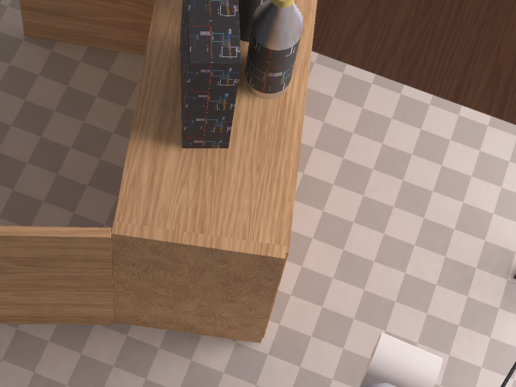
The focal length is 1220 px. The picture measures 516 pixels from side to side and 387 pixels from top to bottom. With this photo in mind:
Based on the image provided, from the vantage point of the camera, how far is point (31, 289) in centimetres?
169.9

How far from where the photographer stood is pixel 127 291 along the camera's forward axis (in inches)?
67.64

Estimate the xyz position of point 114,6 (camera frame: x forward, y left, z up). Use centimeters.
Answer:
(193.1, 22.6, 29.5)

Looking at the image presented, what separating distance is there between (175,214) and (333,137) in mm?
516

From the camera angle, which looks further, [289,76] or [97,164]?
[97,164]

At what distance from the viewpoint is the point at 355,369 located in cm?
184.1

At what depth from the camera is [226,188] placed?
159.1 cm

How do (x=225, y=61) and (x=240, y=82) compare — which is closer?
(x=225, y=61)

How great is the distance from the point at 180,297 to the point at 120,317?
0.462 feet

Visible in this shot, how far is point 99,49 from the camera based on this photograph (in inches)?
80.58

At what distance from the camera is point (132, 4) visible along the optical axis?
1919mm

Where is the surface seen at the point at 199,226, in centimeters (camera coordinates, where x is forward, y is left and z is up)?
(156.3, 7.5, -4.3)

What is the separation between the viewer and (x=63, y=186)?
1.93m

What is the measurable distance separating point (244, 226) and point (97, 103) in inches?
20.93

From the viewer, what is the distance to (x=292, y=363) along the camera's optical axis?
183.6 cm

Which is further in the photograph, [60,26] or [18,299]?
[60,26]

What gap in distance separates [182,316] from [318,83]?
503mm
